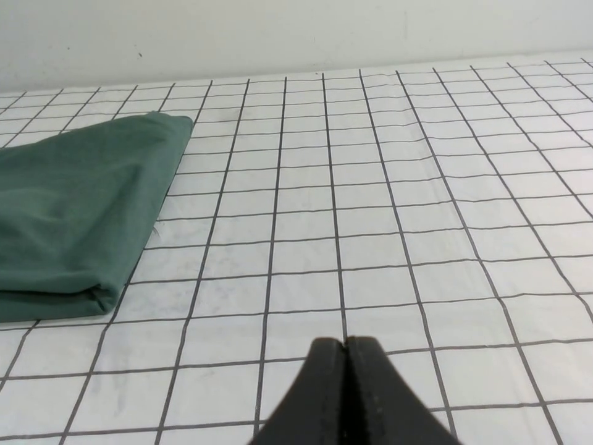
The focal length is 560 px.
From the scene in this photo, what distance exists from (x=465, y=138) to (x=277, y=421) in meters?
0.495

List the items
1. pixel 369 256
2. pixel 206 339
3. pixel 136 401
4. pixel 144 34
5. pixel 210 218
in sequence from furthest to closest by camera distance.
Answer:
pixel 144 34, pixel 210 218, pixel 369 256, pixel 206 339, pixel 136 401

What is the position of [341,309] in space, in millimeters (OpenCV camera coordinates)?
(28, 54, 346)

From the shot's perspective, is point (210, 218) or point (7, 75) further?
point (7, 75)

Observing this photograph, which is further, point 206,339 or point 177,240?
point 177,240

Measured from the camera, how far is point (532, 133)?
0.532 m

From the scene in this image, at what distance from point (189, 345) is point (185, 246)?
0.105 metres

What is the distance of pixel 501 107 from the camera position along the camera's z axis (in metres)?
0.588

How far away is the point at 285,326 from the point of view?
1.116 ft

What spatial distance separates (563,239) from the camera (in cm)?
38.8

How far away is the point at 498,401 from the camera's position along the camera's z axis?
0.278m

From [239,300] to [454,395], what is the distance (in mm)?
149

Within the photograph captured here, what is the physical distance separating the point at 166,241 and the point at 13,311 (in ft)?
0.363

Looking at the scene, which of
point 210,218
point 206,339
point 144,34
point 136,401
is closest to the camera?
point 136,401

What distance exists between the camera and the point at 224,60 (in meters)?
0.740

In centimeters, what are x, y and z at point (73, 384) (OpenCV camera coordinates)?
(-12.3, 9.0, 31.7)

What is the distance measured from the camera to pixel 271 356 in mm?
320

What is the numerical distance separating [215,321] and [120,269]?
84mm

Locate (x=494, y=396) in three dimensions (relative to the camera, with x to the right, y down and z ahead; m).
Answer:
(0.101, 0.089, 0.280)

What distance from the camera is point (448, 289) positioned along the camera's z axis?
35.2 cm

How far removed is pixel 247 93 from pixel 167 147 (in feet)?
0.737

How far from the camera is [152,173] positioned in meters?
0.458

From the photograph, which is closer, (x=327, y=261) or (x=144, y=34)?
(x=327, y=261)
